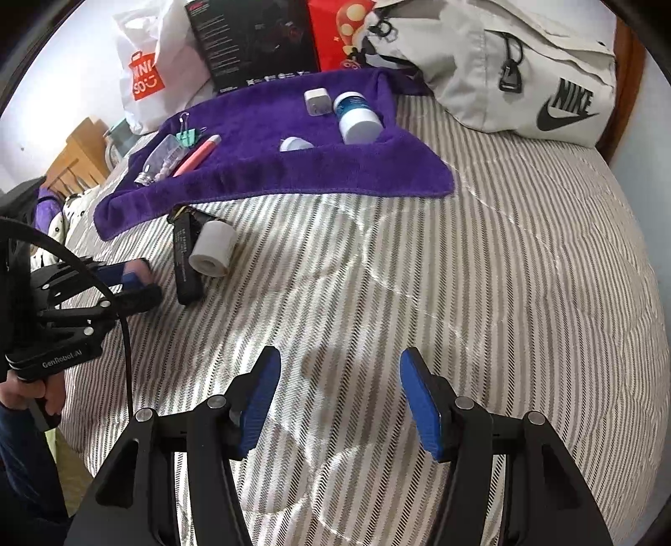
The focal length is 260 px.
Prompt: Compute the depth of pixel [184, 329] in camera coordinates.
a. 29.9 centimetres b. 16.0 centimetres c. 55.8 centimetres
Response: b. 16.0 centimetres

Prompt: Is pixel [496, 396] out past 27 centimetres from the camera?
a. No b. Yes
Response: a. No

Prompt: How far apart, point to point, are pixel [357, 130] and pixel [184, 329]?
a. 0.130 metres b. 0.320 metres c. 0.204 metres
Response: c. 0.204 metres

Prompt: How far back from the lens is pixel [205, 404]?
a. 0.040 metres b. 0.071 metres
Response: b. 0.071 metres

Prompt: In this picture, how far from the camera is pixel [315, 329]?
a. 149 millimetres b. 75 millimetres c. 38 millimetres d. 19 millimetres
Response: a. 149 millimetres

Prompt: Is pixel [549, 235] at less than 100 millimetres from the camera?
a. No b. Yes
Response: a. No

